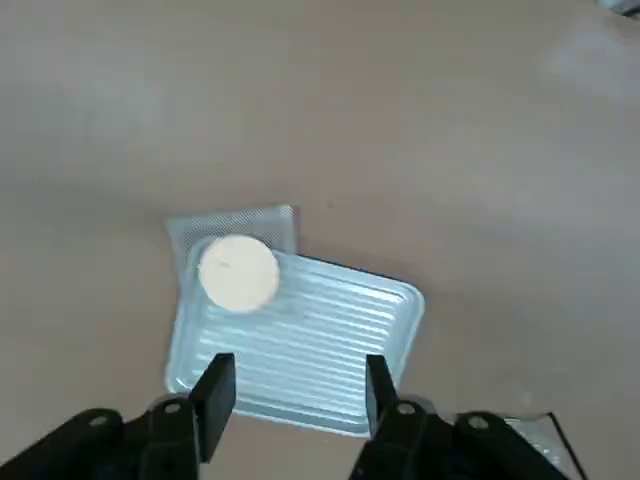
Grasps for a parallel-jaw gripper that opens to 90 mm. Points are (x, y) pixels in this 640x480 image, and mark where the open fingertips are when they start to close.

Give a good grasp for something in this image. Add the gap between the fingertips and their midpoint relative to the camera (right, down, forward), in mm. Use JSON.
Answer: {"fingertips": [[299, 426], [305, 404]], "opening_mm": 31, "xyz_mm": [-23, 204, 463]}

